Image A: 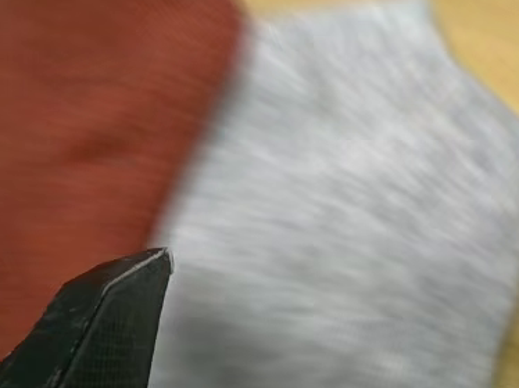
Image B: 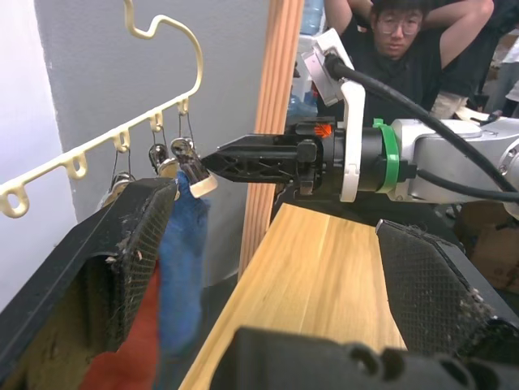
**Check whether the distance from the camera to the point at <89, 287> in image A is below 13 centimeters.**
yes

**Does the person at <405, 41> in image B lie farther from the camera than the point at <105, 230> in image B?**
yes

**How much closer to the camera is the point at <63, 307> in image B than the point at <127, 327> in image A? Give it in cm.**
3.0 centimeters

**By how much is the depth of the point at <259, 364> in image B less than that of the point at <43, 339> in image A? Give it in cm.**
2.4 centimeters

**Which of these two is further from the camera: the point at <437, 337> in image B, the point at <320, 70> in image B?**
the point at <320, 70> in image B

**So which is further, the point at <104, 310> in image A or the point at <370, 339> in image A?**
the point at <370, 339> in image A

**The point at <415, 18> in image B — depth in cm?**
about 90.9 centimeters

